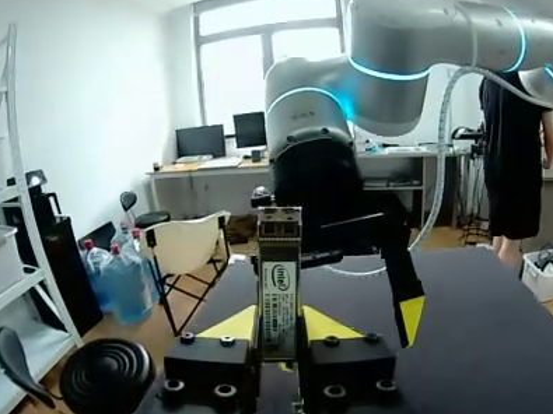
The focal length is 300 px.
**How far are the spot at pixel (444, 39) and the upright optical module at (280, 260) from each other?**
roughly 0.30 metres

**What's the distance to the upright optical module at (280, 260) from the camera position?**
roughly 0.11 metres

**Which is further into the scene, the spot at pixel (242, 244) or the spot at pixel (382, 122)?**
the spot at pixel (242, 244)

**Is the camera more than 4 metres away from the spot at pixel (177, 305)?**
no

**How long would a straight line from the spot at pixel (143, 42) to the spot at pixel (241, 59) be?**
roughly 1.14 metres

**How far from the camera would you say the spot at pixel (241, 59) is?**
roughly 3.05 metres

